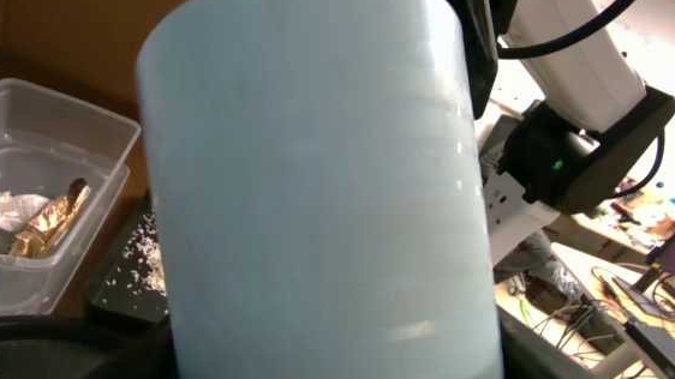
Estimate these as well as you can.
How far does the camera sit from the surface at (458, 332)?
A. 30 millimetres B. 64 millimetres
B
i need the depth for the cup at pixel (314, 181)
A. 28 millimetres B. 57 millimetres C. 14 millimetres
B
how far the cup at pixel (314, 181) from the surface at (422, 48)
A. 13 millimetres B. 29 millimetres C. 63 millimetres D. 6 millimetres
B
